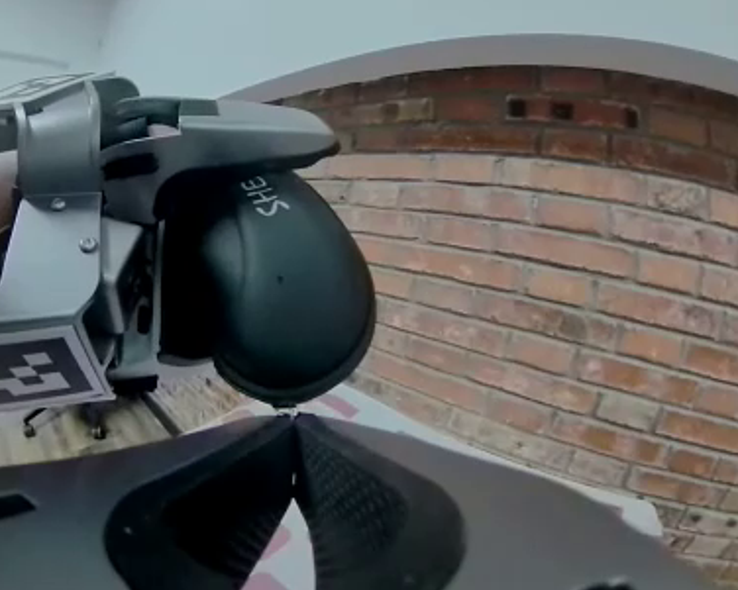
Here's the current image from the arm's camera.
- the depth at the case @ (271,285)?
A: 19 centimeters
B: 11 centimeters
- B
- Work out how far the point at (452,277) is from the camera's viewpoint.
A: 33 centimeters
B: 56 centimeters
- B
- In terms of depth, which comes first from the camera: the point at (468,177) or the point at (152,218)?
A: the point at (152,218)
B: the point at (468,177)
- A
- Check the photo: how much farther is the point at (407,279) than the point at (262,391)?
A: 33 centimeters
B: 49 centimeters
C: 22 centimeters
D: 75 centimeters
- B
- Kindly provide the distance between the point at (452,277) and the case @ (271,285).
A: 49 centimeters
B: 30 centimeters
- A
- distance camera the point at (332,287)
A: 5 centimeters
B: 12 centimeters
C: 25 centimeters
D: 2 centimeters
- B
